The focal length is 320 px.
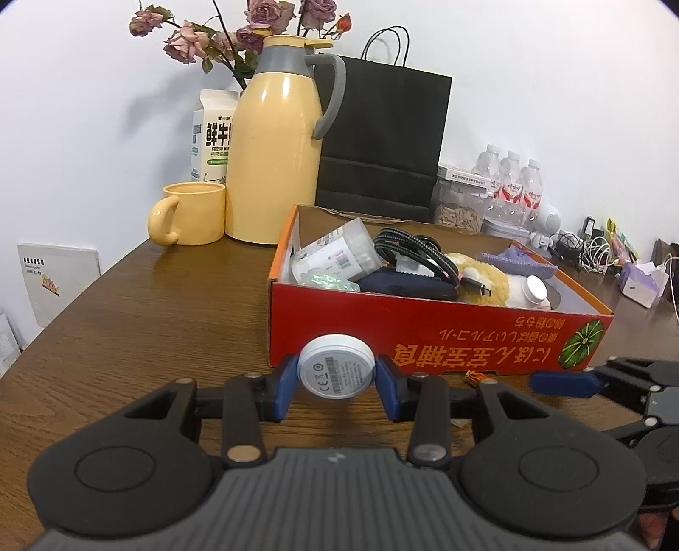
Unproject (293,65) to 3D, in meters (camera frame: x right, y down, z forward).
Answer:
(-0.061, -0.299, 0.358)

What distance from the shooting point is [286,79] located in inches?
14.22

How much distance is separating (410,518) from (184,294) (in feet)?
1.000

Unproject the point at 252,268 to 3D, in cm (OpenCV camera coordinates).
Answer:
(-10.1, -1.7, 36.9)

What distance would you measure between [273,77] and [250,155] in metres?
0.116

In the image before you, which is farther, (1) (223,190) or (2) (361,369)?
(1) (223,190)

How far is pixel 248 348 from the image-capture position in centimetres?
23.9

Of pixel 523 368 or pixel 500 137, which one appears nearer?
pixel 523 368

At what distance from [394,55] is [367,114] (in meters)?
0.199

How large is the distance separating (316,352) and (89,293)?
28.2 centimetres

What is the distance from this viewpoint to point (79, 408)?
0.475 ft

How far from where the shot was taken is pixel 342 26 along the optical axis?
13.49 inches

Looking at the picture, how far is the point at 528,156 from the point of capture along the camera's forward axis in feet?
2.101

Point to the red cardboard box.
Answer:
(424,334)

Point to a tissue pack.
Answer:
(642, 284)

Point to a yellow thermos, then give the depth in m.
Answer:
(276, 156), 0.394 m

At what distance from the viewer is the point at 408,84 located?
1.576ft

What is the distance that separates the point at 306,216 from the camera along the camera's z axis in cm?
39.6

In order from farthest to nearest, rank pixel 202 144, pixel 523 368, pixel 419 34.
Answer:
pixel 419 34 → pixel 202 144 → pixel 523 368

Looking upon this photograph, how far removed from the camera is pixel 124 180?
2.037ft
